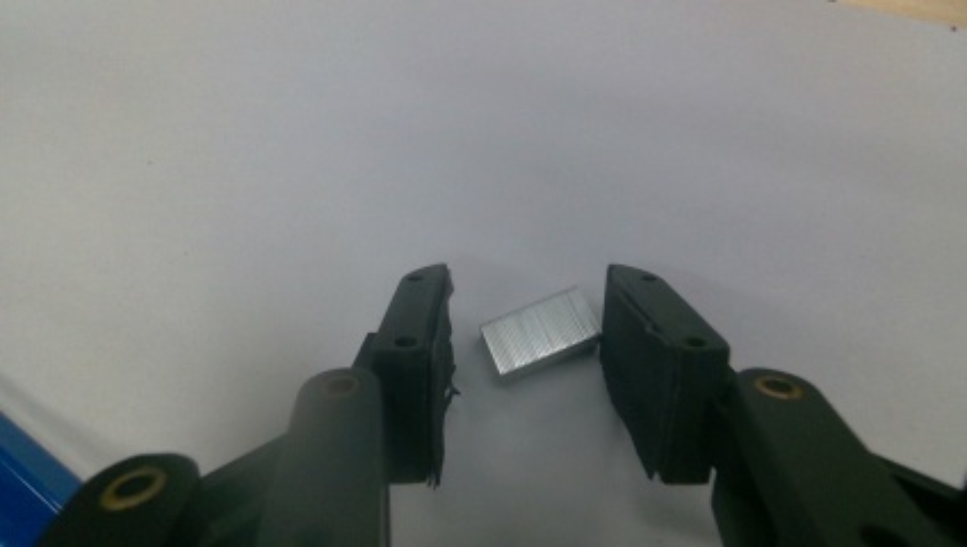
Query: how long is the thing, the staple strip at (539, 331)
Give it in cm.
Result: 2.4 centimetres.
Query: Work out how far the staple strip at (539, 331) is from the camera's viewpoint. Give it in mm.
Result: 105 millimetres.
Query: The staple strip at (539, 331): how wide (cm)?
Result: 1.3 centimetres.
